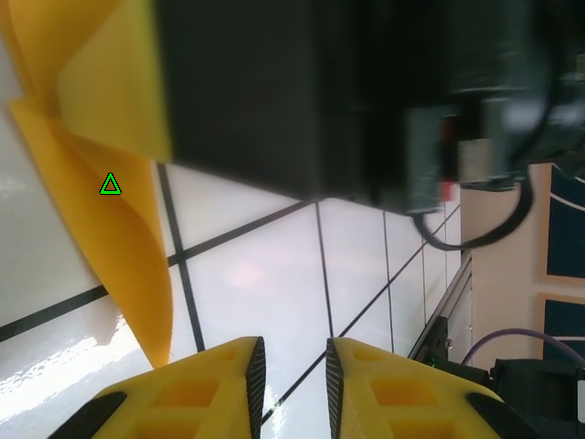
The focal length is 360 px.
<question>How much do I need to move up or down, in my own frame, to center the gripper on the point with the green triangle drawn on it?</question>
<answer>In the wrist view, the vertical jog that puts the tool tip in line with the point with the green triangle drawn on it is 0.032 m up.</answer>
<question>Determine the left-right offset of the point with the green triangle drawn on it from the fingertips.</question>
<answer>For the fingers to line up with the point with the green triangle drawn on it, the hand should shift 0.059 m to the left.</answer>
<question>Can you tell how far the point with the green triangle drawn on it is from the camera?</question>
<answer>From the lens, the point with the green triangle drawn on it is about 0.115 m away.</answer>
